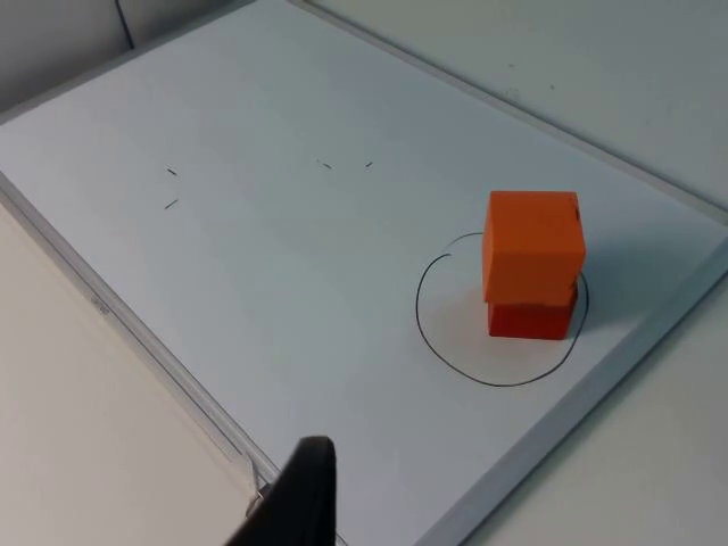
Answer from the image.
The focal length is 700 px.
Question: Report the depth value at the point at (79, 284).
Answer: 0.537 metres

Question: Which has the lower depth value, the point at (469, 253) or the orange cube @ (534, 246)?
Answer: the orange cube @ (534, 246)

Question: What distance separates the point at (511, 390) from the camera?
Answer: 0.447 metres

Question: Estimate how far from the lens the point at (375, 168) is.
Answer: 0.595 metres

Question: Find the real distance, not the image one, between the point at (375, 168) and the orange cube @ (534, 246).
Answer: 0.235 metres

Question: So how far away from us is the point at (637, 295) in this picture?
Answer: 0.491 metres

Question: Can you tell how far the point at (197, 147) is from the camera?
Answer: 0.632 metres

